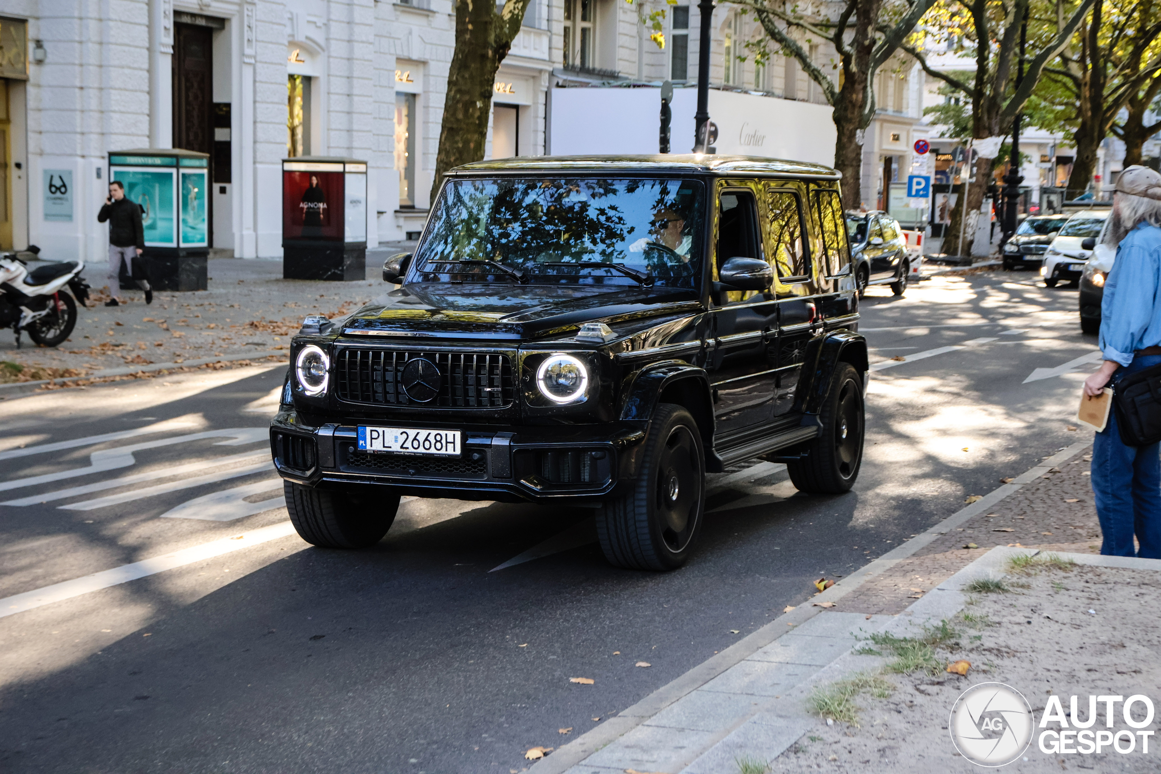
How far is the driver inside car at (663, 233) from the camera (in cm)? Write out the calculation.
Endpoints: (629, 246), (689, 258)
True size: about 29.8 cm
Size in pixels = sqrt((689 - 629)^2 + (258 - 246)^2) = 61 px
Focal length: about 1430 px
Distance = focal length * true size / size in pixels = 1430 * 29.8 / 61 = 698.6 cm
